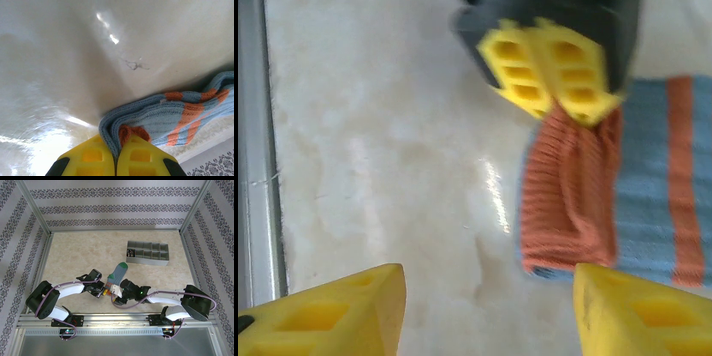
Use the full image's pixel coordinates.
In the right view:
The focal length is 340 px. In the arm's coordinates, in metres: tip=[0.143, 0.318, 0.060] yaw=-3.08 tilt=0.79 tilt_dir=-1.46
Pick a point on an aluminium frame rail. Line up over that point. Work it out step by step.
Aluminium frame rail: pixel (243, 116)
Where the gripper would land: (494, 277)
Offset right in the picture: about -0.126 m
Offset up in the picture: about 0.077 m
Picture right, in the arm's axes = (cos(yaw), sin(yaw)) = (cos(-3.08), sin(-3.08)) = (-0.998, -0.062)
Picture up, in the arm's axes = (-sin(yaw), cos(yaw)) = (0.062, -0.998)
Move = offset right * picture right + offset up * picture up = -0.126 * (-0.998, -0.062) + 0.077 * (0.062, -0.998) = (0.131, -0.069) m
Target = tip + move = (0.143, 0.318) + (0.131, -0.069) = (0.274, 0.249) m
Distance to move = sqrt(0.131^2 + (-0.069)^2) = 0.148 m
Lined up before moving (within 0.02 m)? 0.148 >= 0.02, so no
